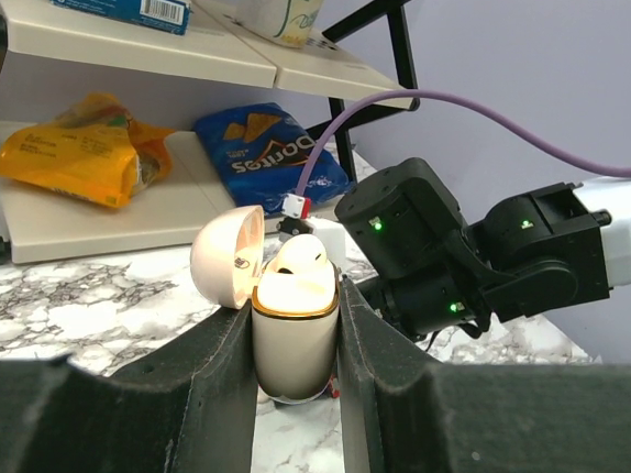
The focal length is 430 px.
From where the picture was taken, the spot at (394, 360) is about 3.2 inches away.
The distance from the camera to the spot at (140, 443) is 2.0 inches.
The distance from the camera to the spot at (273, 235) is 24.2 inches.
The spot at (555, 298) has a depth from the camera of 10.5 inches.
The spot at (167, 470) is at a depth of 2.3 inches.
